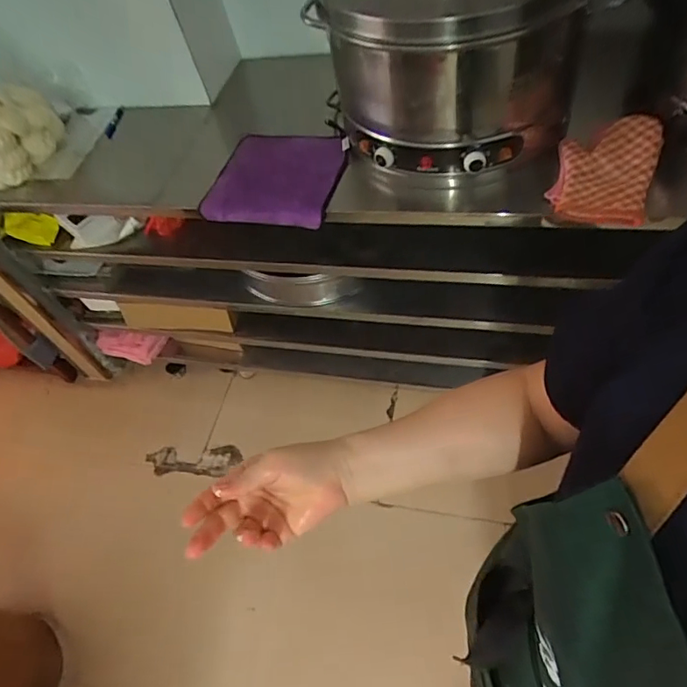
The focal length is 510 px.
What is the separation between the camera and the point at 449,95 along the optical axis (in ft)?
2.831

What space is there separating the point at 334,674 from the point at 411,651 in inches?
8.47

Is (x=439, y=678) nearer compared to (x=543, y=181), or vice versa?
(x=543, y=181)

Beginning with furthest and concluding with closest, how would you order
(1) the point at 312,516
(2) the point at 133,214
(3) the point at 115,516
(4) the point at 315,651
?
(3) the point at 115,516 > (4) the point at 315,651 > (2) the point at 133,214 > (1) the point at 312,516

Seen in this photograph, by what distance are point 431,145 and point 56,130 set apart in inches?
40.96

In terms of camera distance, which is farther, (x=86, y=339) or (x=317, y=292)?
(x=86, y=339)

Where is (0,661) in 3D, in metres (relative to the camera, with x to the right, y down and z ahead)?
(-0.792, 0.734, 1.173)

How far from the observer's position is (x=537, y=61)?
2.761 feet

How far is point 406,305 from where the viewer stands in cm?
125.2

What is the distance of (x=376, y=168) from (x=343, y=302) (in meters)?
0.369

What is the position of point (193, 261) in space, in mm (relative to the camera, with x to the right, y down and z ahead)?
(-379, -207, 1282)

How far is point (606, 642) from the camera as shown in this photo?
0.840 ft

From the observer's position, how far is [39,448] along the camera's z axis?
1755mm

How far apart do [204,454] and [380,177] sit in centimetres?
108.7

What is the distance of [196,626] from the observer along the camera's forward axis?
55.37 inches

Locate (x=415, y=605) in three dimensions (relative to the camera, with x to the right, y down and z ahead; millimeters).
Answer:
(204, 742, 1435)

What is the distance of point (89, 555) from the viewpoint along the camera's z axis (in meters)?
1.546

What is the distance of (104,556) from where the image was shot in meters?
1.542

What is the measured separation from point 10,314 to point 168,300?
0.557m

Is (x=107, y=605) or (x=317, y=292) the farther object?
(x=107, y=605)

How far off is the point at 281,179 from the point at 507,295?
594 mm

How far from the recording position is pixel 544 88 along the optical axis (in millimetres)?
895

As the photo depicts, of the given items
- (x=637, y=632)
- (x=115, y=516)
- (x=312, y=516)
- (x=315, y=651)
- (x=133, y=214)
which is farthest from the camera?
(x=115, y=516)
